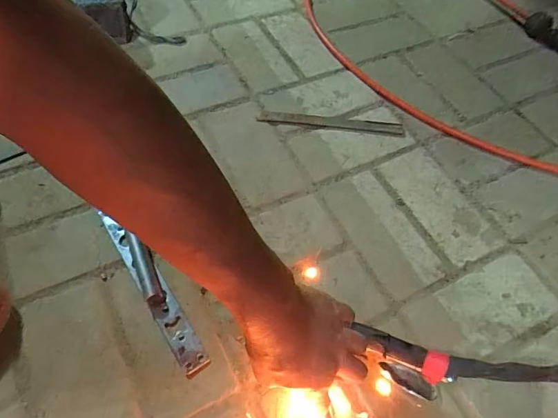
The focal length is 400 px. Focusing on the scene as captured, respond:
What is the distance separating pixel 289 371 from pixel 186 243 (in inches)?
5.55

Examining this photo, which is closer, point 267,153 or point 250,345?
point 250,345

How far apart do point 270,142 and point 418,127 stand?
0.786ft

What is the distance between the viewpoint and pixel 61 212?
0.52 m

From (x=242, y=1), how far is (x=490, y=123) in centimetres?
52.8

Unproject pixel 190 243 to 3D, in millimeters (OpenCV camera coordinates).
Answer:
(-53, 21, 240)

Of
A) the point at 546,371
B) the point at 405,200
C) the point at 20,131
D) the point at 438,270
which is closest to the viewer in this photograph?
the point at 20,131

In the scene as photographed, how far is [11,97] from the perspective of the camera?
7.20 inches

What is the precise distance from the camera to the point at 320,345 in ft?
1.04

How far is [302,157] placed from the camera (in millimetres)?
598

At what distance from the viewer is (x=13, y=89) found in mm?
182

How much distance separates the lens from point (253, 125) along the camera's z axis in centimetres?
62.6

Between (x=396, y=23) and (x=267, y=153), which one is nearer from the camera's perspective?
(x=267, y=153)

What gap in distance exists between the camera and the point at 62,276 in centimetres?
48.0

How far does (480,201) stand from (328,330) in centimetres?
36.6

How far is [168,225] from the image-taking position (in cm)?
23.1

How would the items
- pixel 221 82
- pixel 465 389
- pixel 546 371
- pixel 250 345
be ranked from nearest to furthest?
pixel 250 345, pixel 546 371, pixel 465 389, pixel 221 82

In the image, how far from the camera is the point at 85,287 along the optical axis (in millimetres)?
473

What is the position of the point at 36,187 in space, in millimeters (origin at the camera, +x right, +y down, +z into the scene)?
(-325, -29, 538)

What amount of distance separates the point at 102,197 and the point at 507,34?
0.88 meters

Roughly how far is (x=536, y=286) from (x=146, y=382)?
48.4cm

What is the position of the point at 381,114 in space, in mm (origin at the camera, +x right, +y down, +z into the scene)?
(168, -154, 655)

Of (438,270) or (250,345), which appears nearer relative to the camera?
(250,345)
